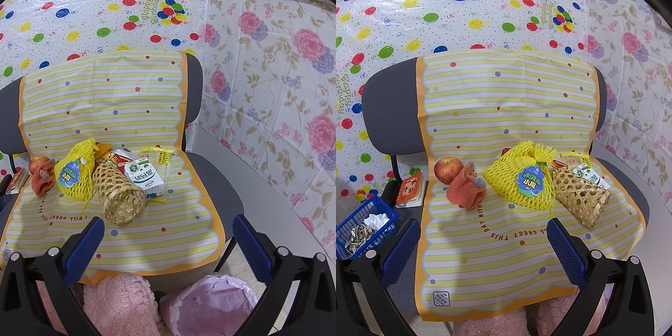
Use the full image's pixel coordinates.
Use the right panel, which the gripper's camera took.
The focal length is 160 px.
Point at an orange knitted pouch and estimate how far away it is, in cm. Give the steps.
Pixel: (467, 190)
Edge pixels: (455, 177), (482, 199)
Size in pixels = sqrt((482 - 455)^2 + (199 - 177)^2) = 35 px
Physical size ≈ 8.3 cm
Distance = focal length * physical size / size in pixels = 160 * 8.3 / 35 = 37.9 cm
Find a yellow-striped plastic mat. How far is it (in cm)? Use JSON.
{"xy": [494, 103], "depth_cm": 38.1}
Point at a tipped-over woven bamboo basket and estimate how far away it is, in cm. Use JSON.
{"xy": [580, 196], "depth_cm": 27.6}
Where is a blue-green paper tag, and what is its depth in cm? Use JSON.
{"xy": [522, 178], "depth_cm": 31.9}
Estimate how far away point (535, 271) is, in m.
0.228
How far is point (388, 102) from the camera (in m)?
0.348
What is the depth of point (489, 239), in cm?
29.1
